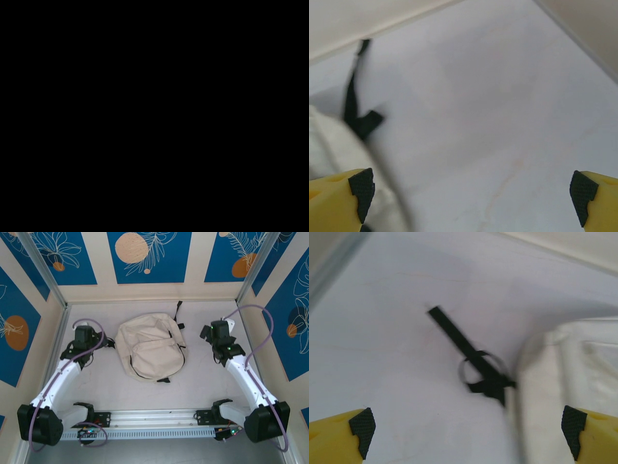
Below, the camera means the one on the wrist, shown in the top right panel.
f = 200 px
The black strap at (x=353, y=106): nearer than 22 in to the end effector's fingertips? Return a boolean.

True

